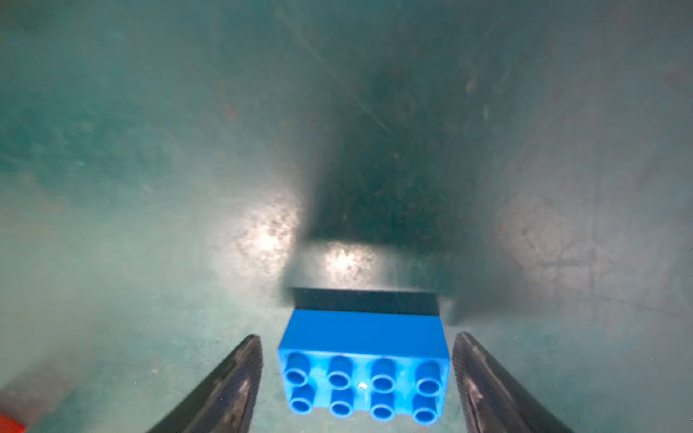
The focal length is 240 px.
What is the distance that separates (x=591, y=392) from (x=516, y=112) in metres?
0.131

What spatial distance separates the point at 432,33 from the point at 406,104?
1.8 cm

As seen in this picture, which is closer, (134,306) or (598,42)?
(598,42)

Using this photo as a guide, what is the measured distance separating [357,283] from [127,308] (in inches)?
4.63

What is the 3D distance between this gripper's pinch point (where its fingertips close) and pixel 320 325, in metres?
0.015

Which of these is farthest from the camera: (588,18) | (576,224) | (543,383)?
(543,383)

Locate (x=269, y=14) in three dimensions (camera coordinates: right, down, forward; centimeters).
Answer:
(-2.3, -5.3, 6.9)

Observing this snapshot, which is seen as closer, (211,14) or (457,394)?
(211,14)

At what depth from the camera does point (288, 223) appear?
0.095m

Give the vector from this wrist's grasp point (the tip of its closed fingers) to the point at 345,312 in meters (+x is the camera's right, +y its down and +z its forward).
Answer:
(-0.002, -0.011, 0.010)

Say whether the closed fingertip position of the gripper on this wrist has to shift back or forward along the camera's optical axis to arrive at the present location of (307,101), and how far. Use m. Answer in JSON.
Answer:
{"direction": "back", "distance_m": 0.018}

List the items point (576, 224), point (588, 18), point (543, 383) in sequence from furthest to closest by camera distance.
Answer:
point (543, 383) > point (576, 224) > point (588, 18)

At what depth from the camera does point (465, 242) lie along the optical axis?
0.091 metres

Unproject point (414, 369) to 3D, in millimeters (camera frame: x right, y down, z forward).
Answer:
(25, 54, 91)

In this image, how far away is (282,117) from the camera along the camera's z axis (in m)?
0.080

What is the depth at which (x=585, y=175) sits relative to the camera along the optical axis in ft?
0.256

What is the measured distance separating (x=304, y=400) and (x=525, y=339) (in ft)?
0.317

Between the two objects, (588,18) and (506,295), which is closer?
(588,18)

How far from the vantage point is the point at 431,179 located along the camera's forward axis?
0.273 ft

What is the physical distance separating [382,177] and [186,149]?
71mm

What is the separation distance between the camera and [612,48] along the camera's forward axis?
65mm

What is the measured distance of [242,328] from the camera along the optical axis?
120mm

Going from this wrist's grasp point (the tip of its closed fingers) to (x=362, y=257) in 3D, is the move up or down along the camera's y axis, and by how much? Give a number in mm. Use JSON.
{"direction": "up", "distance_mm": 34}

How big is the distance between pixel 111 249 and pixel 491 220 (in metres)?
0.159

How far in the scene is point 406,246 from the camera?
94 millimetres

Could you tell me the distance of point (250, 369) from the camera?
9.7 cm

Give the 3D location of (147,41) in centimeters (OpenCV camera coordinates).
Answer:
(-6.2, -5.0, 7.5)
